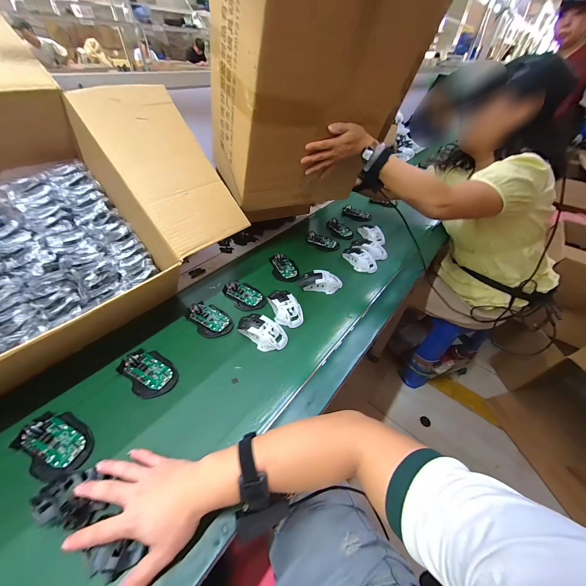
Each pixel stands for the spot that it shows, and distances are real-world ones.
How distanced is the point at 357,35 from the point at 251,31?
7.53 inches

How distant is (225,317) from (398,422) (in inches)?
38.16

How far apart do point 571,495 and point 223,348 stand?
54.18 inches

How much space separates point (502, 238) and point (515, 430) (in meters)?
0.948

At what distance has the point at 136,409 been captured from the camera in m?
0.427

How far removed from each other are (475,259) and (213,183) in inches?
32.22

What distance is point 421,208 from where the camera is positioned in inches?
23.92

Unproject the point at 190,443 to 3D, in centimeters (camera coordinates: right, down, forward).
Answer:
(-15.9, 23.3, 38.3)

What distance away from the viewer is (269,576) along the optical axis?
18.93 inches

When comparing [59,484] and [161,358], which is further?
[161,358]

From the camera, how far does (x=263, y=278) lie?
2.198 feet

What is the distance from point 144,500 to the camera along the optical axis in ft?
1.016

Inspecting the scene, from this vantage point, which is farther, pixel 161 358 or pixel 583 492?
pixel 583 492

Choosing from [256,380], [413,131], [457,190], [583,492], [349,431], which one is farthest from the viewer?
[413,131]

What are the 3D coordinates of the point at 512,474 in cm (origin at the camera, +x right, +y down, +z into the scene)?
(86.5, 71.3, 96.9)

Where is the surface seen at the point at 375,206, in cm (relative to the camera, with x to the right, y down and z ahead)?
(35.5, -37.2, 106.2)

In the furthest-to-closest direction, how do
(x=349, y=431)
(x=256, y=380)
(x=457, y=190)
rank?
(x=457, y=190)
(x=256, y=380)
(x=349, y=431)

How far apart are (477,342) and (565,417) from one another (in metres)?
0.558

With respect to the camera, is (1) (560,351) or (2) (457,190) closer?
(2) (457,190)

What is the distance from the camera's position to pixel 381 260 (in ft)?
2.460

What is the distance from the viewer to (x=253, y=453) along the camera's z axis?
0.323 metres

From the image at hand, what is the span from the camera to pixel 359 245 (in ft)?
2.473

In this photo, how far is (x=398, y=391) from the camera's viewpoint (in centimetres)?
120.1
